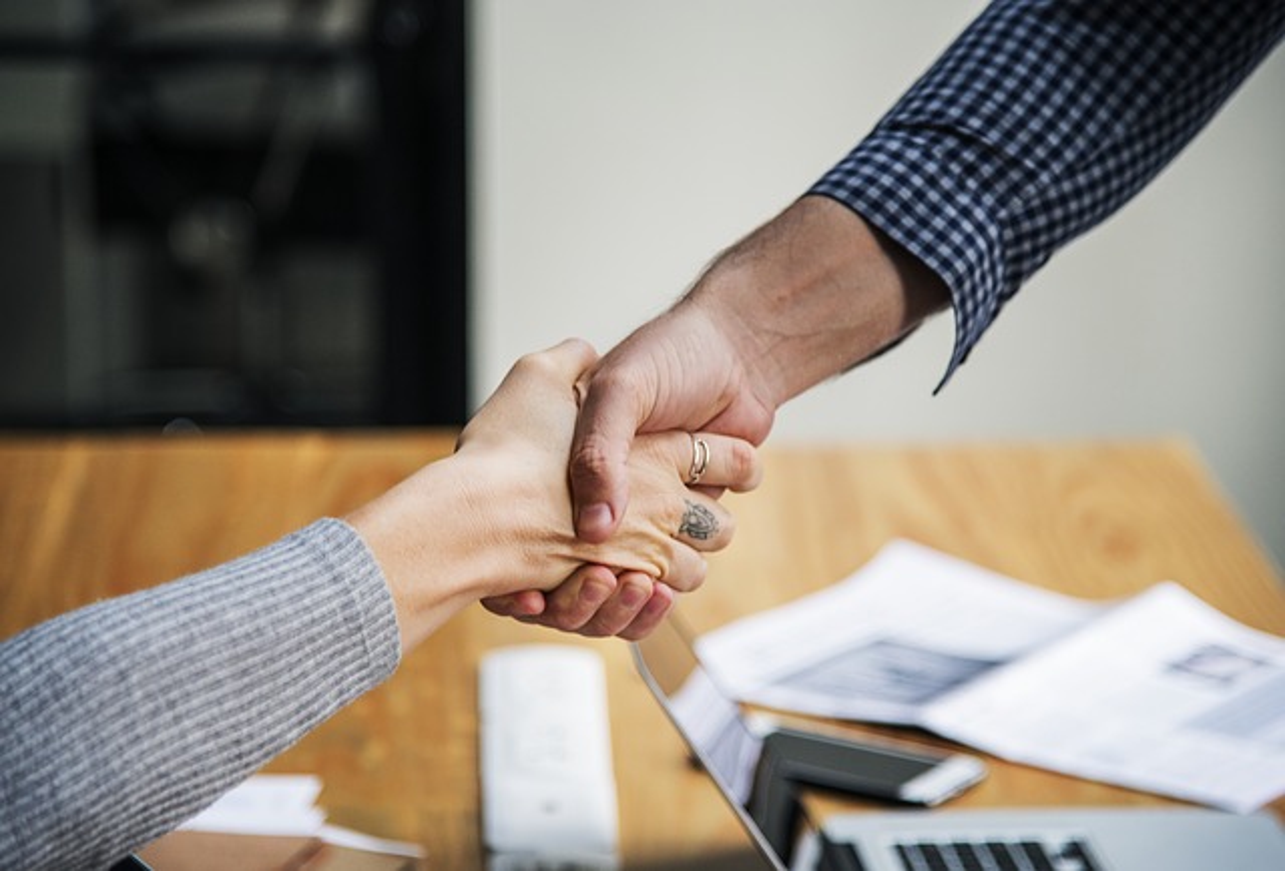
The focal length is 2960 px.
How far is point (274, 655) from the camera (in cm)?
143.5
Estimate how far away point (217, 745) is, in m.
1.41
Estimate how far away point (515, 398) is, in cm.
169.8
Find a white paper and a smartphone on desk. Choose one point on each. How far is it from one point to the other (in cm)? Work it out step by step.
White paper: at (888, 639), depth: about 185.8 cm
Smartphone on desk: at (866, 765), depth: about 168.6 cm
Gap in the image plane: about 6.6 cm
Depth gap = 185.8 - 168.6 = 17.2 cm
Total distance = sqrt(gap in the image plane^2 + depth gap^2) = sqrt(6.6^2 + 17.2^2) = 18.4 cm
